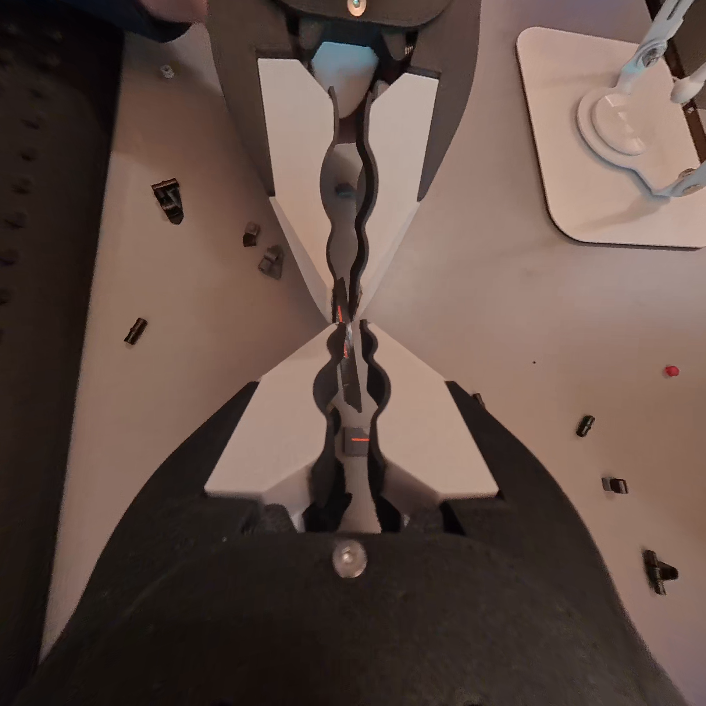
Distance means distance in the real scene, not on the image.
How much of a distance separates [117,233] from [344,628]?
237 millimetres

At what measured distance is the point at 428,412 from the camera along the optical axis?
0.275ft

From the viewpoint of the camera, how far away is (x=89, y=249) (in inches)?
7.02

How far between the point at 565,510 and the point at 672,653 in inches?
9.82

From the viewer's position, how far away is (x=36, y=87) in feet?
0.584

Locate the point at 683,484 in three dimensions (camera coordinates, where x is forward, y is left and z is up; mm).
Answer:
(209, -234, -93)

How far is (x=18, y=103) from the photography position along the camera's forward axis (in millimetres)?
174

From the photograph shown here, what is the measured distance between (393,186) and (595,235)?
0.217 m

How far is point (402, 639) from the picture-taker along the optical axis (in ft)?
0.135

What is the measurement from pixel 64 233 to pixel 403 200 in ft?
0.627

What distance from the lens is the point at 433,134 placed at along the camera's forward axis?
117 millimetres

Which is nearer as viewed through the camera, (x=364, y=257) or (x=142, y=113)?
(x=364, y=257)

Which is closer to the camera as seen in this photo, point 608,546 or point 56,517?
point 56,517

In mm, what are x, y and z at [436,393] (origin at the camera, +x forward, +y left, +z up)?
(91, -26, -12)

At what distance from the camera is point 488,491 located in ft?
0.209

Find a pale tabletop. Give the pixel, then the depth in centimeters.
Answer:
[477,305], 21.6 centimeters

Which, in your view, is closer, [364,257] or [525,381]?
[364,257]

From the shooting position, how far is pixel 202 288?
0.188m
